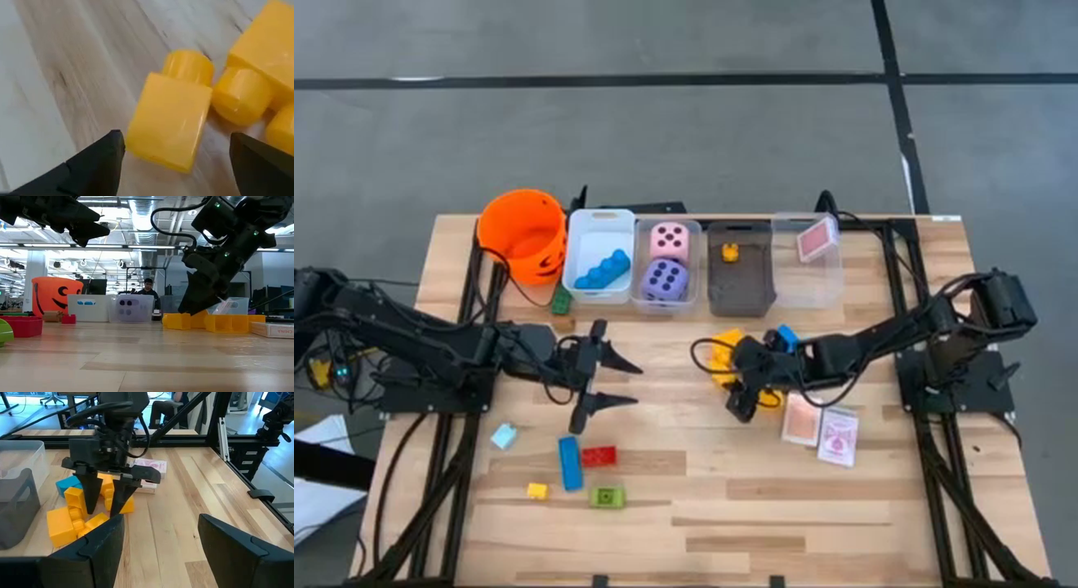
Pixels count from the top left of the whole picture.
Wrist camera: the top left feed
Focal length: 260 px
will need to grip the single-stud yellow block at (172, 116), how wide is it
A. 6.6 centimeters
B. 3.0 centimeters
B.
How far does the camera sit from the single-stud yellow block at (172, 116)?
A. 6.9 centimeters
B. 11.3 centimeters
B.
